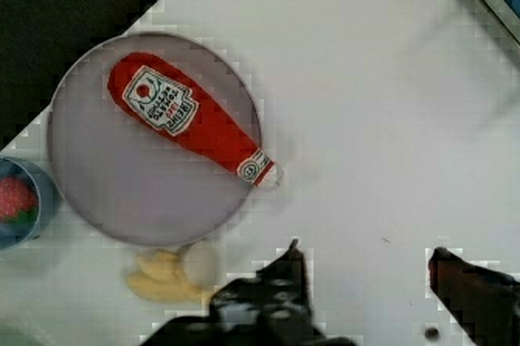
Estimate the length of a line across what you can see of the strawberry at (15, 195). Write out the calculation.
Real span ≈ 5.1 cm
Endpoints: (15, 179), (15, 222)
Span in the image = 222 - 179 = 43 px
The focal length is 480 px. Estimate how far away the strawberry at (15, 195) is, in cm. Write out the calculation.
Depth = focal length × real span / span in the image = 480 × 5.1 / 43 = 56.9 cm
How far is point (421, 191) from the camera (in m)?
0.59
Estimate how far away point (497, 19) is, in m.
0.58
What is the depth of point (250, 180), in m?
0.56
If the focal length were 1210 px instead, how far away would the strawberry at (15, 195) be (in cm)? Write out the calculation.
Depth = focal length × real span / span in the image = 1210 × 5.1 / 43 = 143.5 cm
